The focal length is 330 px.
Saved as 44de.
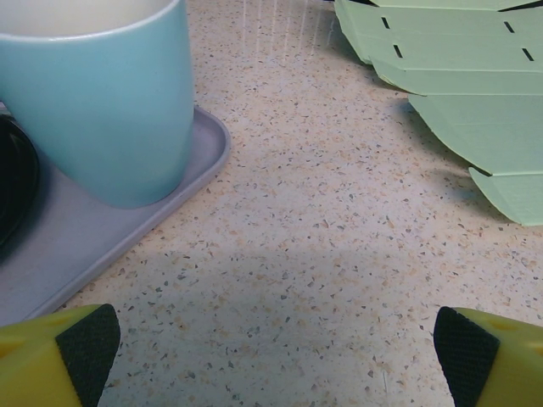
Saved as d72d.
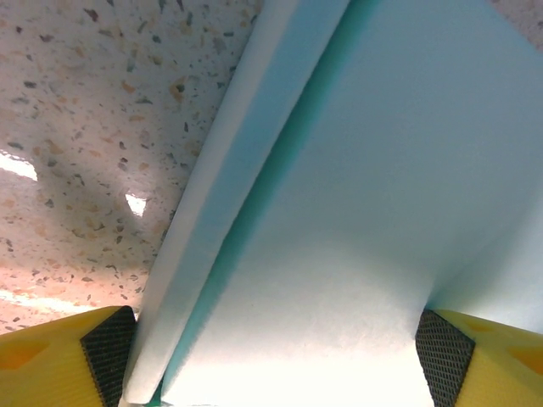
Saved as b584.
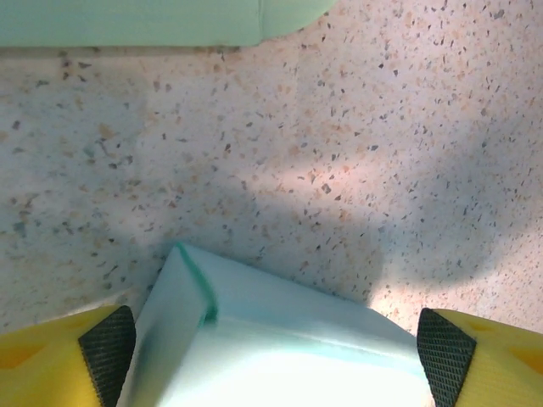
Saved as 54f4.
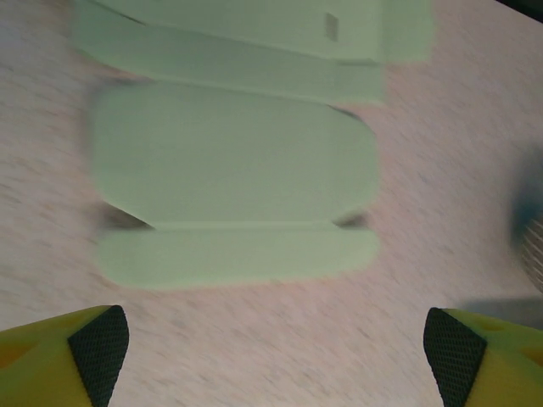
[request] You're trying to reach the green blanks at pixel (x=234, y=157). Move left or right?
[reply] left
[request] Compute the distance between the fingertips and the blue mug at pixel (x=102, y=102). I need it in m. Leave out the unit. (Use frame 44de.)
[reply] 0.100
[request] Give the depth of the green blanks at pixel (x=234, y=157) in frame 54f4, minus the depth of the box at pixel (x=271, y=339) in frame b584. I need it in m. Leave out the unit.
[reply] 0.162
